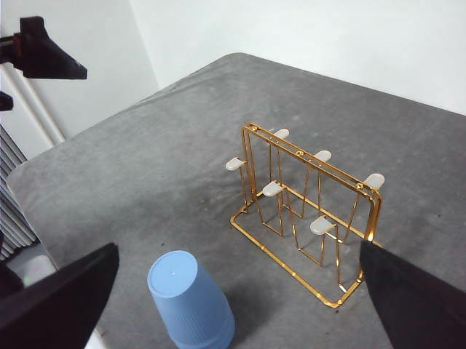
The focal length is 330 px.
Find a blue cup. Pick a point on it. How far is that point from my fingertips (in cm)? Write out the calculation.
Where the fingertips would meet: at (241, 252), depth: about 12.3 cm
Blue cup: at (193, 307), depth: about 35.9 cm
Forward = object depth - fingertip depth = 35.9 - 12.3 = 23.6 cm
Right of the fingertips: about -5.1 cm
Down from the fingertips: about 11.7 cm
Total distance = sqrt(forward^2 + right^2 + down^2) = sqrt(23.6^2 + (-5.1)^2 + 11.7^2) = 26.8 cm
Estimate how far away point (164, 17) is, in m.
1.301
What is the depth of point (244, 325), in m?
0.452
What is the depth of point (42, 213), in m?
0.681
